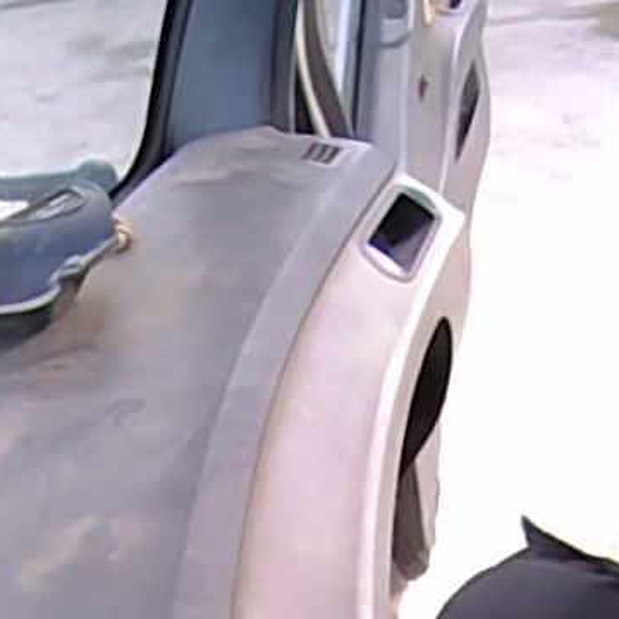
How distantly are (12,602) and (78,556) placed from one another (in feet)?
0.116

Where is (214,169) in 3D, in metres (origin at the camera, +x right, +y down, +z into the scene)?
(-0.080, -0.117, 0.874)

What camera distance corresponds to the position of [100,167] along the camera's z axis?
3.257 ft

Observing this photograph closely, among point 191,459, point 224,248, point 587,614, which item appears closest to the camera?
point 587,614

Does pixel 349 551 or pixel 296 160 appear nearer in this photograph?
pixel 349 551

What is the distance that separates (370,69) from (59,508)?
115.6 centimetres

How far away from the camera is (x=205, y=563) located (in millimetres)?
461

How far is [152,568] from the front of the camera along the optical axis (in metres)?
0.444

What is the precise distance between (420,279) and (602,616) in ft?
1.365

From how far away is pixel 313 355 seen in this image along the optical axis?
0.669m

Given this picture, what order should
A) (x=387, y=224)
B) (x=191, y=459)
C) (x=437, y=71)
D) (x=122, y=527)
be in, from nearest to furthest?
(x=122, y=527) → (x=191, y=459) → (x=387, y=224) → (x=437, y=71)

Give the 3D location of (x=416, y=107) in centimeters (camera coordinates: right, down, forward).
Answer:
(15.9, -30.4, 162.1)

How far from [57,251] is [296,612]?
0.316 metres

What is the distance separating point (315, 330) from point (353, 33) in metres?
0.861

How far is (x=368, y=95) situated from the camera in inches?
61.62

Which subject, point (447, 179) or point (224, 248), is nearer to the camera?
point (224, 248)

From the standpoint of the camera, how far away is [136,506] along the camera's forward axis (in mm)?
483

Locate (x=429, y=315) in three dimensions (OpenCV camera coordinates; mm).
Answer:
(89, 5, 808)

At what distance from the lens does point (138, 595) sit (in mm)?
428

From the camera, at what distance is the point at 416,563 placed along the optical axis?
4.380ft

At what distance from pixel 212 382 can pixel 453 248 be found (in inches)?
13.09

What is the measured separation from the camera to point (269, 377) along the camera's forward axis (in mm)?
611

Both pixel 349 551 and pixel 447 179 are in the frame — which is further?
pixel 447 179
